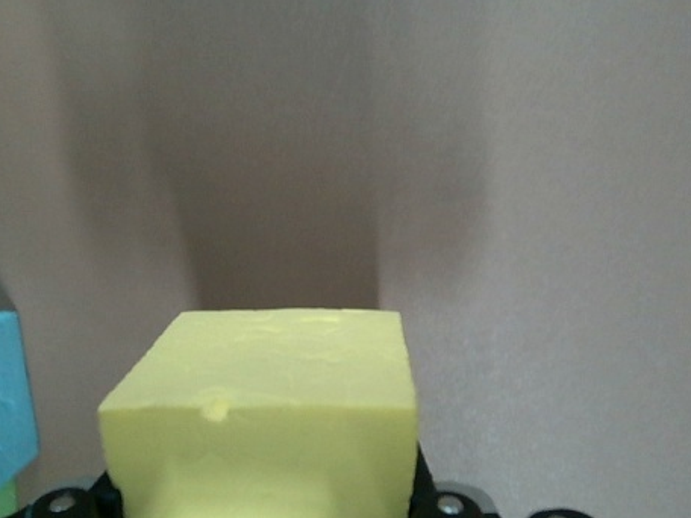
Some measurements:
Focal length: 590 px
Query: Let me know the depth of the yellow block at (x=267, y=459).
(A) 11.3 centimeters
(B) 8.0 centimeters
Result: A
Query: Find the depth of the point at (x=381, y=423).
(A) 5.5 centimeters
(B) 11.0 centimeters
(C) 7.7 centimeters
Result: B
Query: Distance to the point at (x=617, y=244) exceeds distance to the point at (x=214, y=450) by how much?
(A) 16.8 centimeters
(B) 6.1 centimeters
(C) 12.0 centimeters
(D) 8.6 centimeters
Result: D
